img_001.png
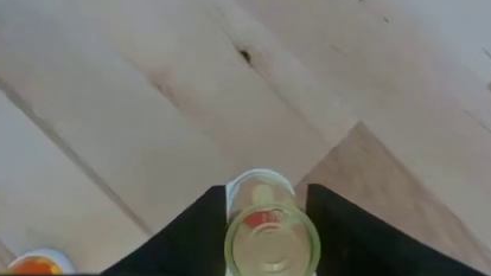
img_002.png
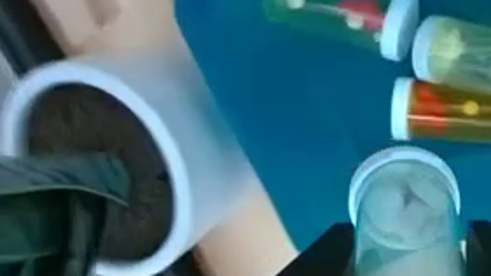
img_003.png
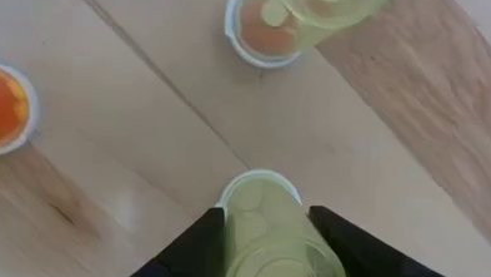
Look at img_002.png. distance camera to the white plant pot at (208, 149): 23.6 centimetres
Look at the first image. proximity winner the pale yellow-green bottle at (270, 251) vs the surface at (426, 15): The pale yellow-green bottle at (270, 251)
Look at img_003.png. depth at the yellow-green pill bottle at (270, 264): 7.3 centimetres
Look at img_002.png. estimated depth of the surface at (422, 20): 22.7 centimetres
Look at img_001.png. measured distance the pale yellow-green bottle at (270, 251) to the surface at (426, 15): 11.5 centimetres
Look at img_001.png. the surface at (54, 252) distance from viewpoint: 15.0 centimetres
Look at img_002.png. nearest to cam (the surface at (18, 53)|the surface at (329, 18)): The surface at (329, 18)
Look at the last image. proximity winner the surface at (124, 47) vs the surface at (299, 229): The surface at (299, 229)
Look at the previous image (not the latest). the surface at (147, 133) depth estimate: 23.4 centimetres
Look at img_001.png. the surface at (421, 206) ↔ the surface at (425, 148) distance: 2.3 centimetres
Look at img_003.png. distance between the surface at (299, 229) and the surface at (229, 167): 5.9 centimetres
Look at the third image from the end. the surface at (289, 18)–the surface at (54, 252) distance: 13.1 centimetres
